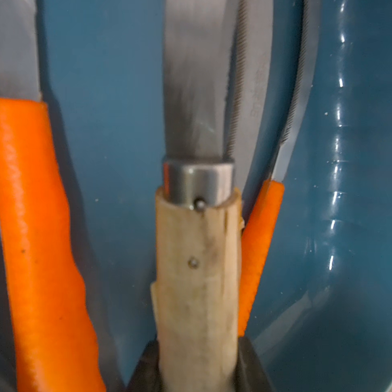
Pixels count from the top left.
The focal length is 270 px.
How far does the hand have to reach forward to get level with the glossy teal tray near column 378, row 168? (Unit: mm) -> Approximately 92mm
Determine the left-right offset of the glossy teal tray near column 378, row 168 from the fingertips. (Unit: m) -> 0.107m right
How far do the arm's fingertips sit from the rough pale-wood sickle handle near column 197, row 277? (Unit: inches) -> Approximately 1.9in
